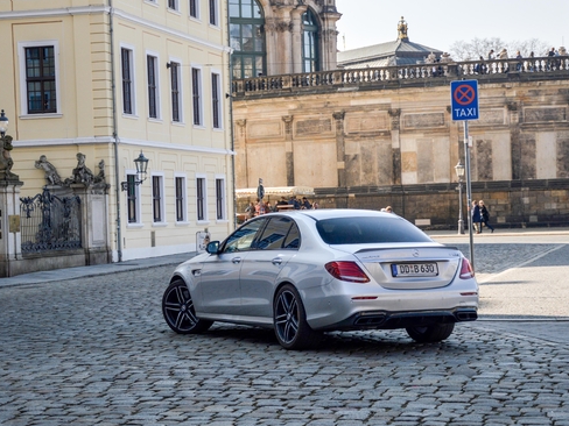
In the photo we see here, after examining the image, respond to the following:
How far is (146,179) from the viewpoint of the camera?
1568 inches

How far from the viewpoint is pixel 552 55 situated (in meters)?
62.4

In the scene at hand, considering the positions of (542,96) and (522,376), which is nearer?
(522,376)

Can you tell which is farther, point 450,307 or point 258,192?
point 258,192

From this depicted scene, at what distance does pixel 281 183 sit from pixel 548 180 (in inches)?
553

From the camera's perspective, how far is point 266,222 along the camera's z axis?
1349 centimetres

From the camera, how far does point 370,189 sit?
61465 millimetres

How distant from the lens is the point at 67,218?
3485cm

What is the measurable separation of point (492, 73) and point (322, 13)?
731 inches

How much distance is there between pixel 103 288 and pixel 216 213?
21.3m

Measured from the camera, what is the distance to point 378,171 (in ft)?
204

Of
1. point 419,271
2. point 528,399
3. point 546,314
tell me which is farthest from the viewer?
point 546,314

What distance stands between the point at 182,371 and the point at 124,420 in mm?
2543

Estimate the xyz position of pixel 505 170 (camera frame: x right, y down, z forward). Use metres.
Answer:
(11.51, -2.22, 60.94)

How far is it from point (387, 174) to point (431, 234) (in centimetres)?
634

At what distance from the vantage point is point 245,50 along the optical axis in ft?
241

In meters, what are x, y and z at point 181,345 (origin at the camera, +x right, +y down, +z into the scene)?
(-1.17, 1.50, 13.23)

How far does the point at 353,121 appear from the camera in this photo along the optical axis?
62397 mm

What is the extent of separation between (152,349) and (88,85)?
2541cm

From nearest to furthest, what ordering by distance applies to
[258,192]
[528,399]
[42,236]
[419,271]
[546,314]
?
[528,399] < [419,271] < [546,314] < [42,236] < [258,192]

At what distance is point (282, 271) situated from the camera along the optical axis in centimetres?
1241

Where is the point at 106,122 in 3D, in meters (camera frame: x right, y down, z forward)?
(-5.67, -2.88, 37.04)

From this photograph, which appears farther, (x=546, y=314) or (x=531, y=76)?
(x=531, y=76)
